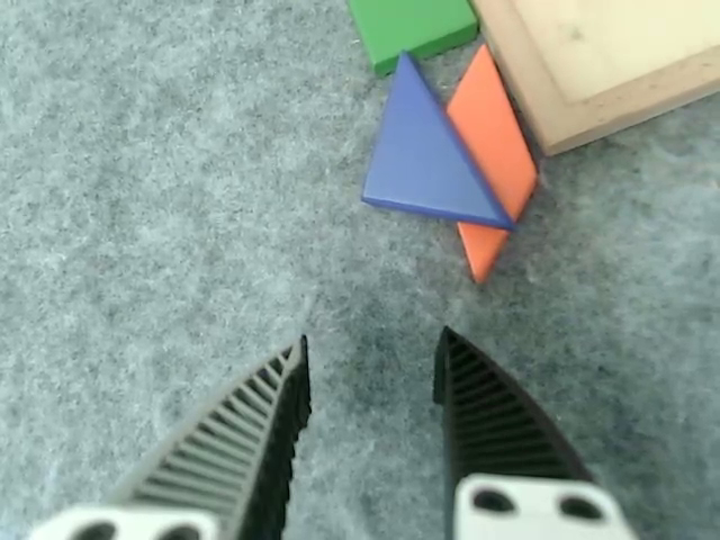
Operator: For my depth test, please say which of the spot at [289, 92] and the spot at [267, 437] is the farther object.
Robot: spot at [289, 92]
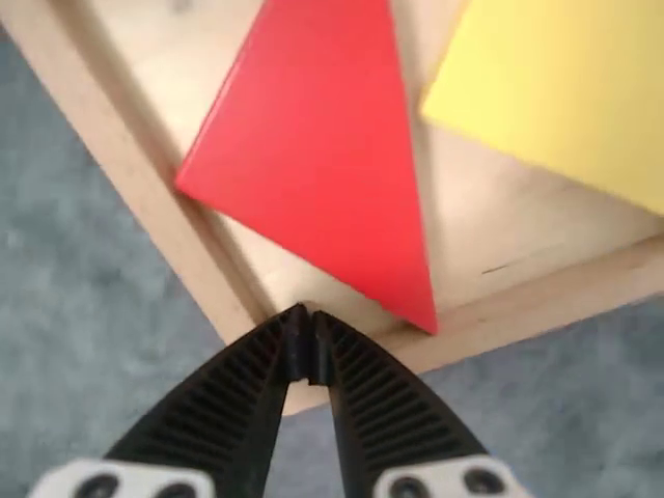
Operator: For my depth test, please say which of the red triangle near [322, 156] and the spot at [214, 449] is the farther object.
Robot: red triangle near [322, 156]
